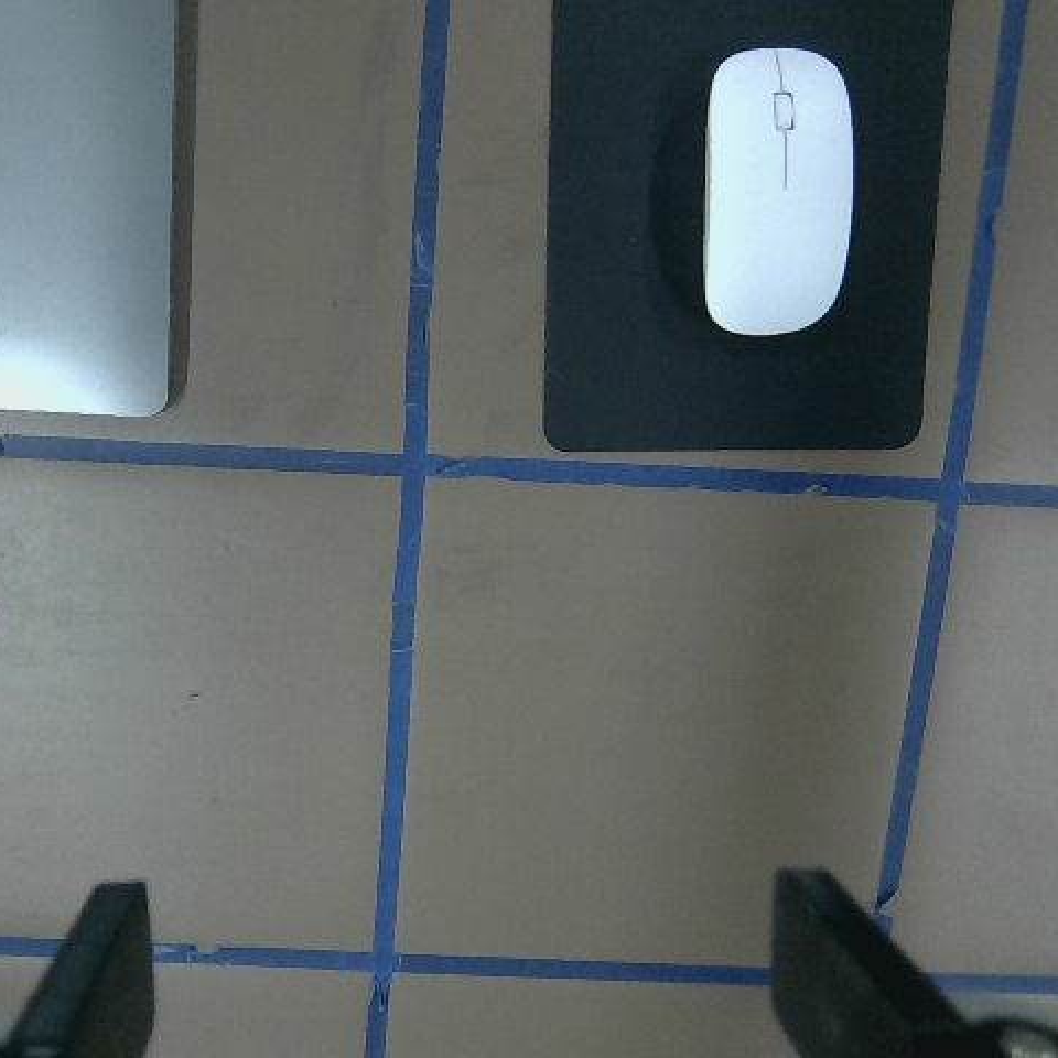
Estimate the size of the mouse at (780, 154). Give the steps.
Actual size ≈ 11.3 cm
Opposite edges: (776, 334), (783, 48)
Size in pixels = √((783 − 776)² + (334 − 48)²) = 286 px
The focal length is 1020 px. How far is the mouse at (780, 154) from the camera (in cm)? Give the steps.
Depth = focal length × actual size / size in pixels = 1020 × 11.3 / 286 = 40.3 cm
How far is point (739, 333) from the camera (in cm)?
42.3
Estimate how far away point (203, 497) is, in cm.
44.7
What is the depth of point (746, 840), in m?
0.48
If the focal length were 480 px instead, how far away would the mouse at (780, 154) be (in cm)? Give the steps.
Depth = focal length × actual size / size in pixels = 480 × 11.3 / 286 = 19.0 cm
